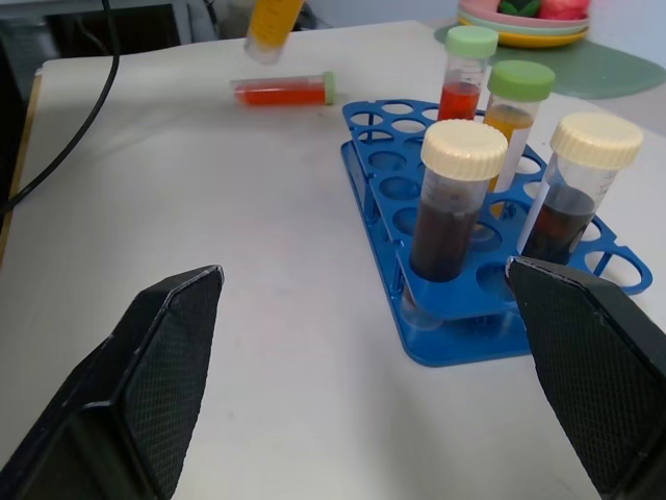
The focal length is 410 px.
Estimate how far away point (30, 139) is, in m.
0.411
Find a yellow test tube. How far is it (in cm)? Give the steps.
Position in the image: (272, 35)
Endpoints: (251, 19), (288, 33)
Size in pixels = sqrt((288 - 251)**2 + (33 - 19)**2) = 40 px
Real size ~ 2.9 cm
Distance from the camera = focal length * real size / size in pixels = 410 * 2.9 / 40 = 29.7 cm
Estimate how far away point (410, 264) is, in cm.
22.0
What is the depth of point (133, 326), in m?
0.067
